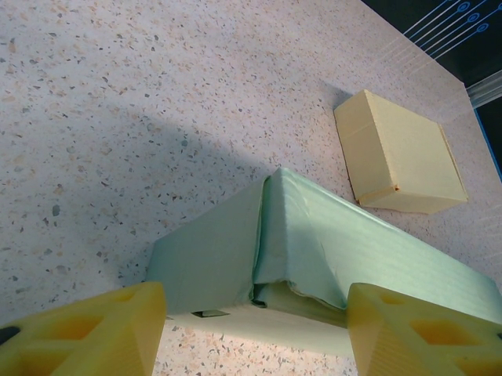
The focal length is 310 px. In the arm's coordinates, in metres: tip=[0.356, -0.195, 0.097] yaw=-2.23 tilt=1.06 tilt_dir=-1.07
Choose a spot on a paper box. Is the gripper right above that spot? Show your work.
Paper box: pixel (263, 268)
Going straight down, the gripper lands at: (255, 299)
Gap right in the picture: about -0.007 m (as if seen from straight overhead; perspective puts the point's pixel right of the landing spot)
Gap up in the picture: about 0.006 m
Picture right, in the arm's axes = (cos(yaw), sin(yaw)) = (cos(-2.23), sin(-2.23)) = (-0.612, -0.790)
Picture up, in the arm's axes = (-sin(yaw), cos(yaw)) = (0.790, -0.612)
Move = gap right * picture right + gap up * picture up = -0.007 * (-0.612, -0.790) + 0.006 * (0.790, -0.612) = (0.009, 0.002) m
New position = tip + move = (0.356, -0.195) + (0.009, 0.002) = (0.365, -0.193) m
Length of the move = sqrt(0.009^2 + 0.002^2) = 0.009 m
Lined up (within 0.02 m)? 0.009 < 0.02, so yes
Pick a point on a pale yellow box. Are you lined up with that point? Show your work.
Pale yellow box: pixel (403, 170)
Going straight down, the gripper lands at: (255, 299)
Gap right in the picture: about 0.193 m
Gap up in the picture: about 0.127 m
Picture right, in the arm's axes = (cos(yaw), sin(yaw)) = (cos(-2.23), sin(-2.23)) = (-0.612, -0.790)
Picture up, in the arm's axes = (-sin(yaw), cos(yaw)) = (0.790, -0.612)
Move = gap right * picture right + gap up * picture up = 0.193 * (-0.612, -0.790) + 0.127 * (0.790, -0.612) = (-0.018, -0.230) m
New position = tip + move = (0.356, -0.195) + (-0.018, -0.230) = (0.338, -0.425) m
Length of the move = sqrt((-0.018)^2 + (-0.230)^2) = 0.231 m
Lined up (within 0.02 m)? 0.231 >= 0.02, so no
